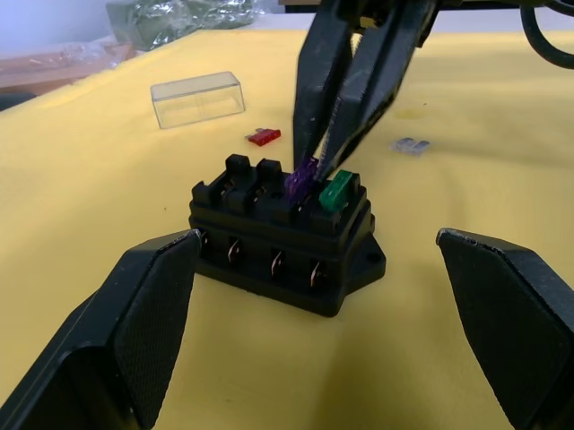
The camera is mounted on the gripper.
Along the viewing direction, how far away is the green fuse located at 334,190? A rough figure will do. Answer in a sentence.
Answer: The camera is separated from the green fuse located at 334,190 by 5 in.
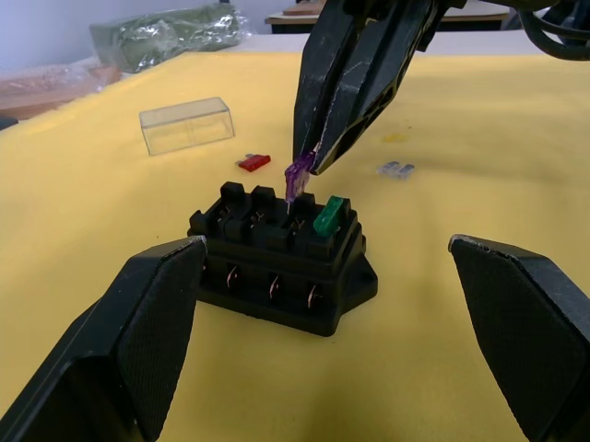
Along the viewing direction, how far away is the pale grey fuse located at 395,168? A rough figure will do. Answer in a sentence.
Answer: The camera is separated from the pale grey fuse located at 395,168 by 9 in.
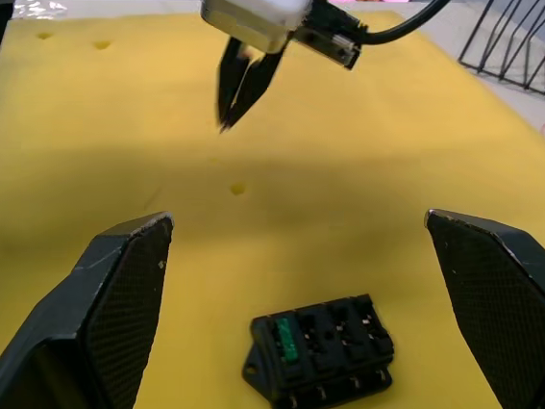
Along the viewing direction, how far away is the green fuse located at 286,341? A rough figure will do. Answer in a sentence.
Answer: The camera is separated from the green fuse located at 286,341 by 7 in.
